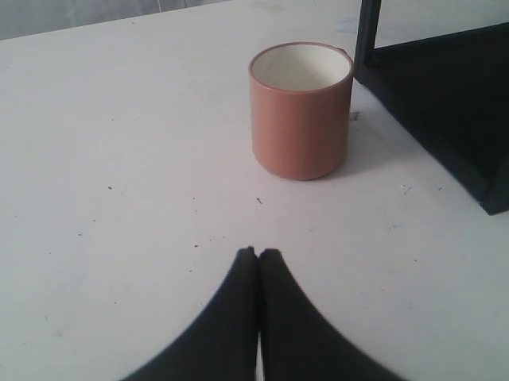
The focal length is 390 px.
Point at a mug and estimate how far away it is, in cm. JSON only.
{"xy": [301, 109], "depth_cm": 28.2}
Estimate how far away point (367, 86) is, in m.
0.432
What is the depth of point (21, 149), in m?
0.385
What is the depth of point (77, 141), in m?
0.390
